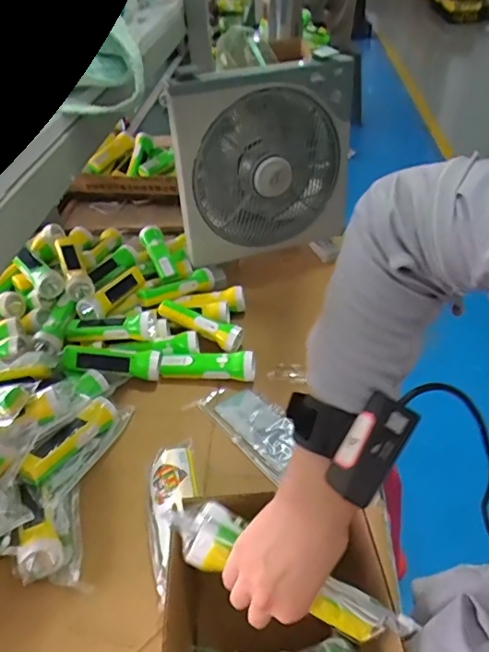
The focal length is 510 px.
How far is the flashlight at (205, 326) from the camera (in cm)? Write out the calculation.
Opposite edges: (157, 310), (241, 342)
Actual size ≈ 17.0 cm
Apparent size = sqrt((241 - 157)^2 + (342 - 310)^2) = 90 px
Depth = focal length * actual size / apparent size = 510 * 17.0 / 90 = 96.3 cm
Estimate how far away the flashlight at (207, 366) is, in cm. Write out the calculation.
Opposite edges: (159, 366), (255, 366)
Actual size ≈ 17.1 cm
Apparent size = 255 - 159 = 96 px
Depth = focal length * actual size / apparent size = 510 * 17.1 / 96 = 90.8 cm
